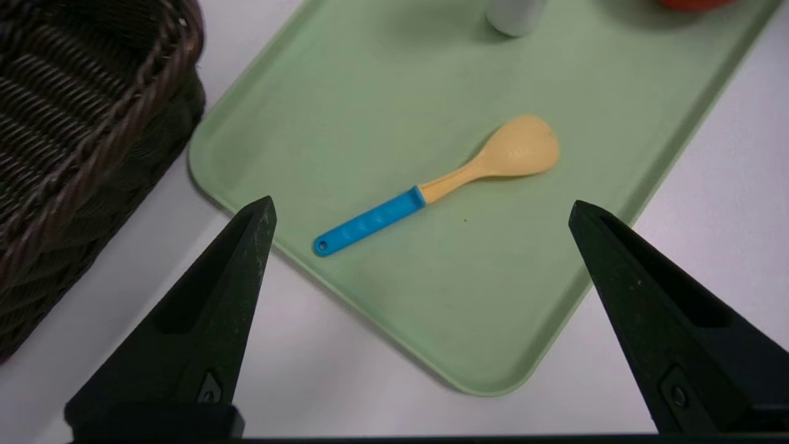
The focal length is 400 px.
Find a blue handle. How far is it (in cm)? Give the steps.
Pixel: (407, 204)
Edge pixels: (315, 250), (422, 195)
Apparent span = sqrt((422 - 315)^2 + (250 - 195)^2) = 120 px
Actual span ≈ 7.9 cm
Distance = focal length * actual span / apparent span = 400 * 7.9 / 120 = 26.3 cm
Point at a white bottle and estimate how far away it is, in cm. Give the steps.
Pixel: (516, 22)
Edge pixels: (487, 18), (539, 18)
Apparent span = 539 - 487 = 52 px
Actual span ≈ 3.4 cm
Distance = focal length * actual span / apparent span = 400 * 3.4 / 52 = 26.2 cm
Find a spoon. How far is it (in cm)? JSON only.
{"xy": [519, 153], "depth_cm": 26.3}
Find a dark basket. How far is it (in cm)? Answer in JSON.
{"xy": [102, 97], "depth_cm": 27.7}
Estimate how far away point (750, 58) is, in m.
0.278
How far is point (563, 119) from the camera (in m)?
0.274
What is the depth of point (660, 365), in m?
0.082
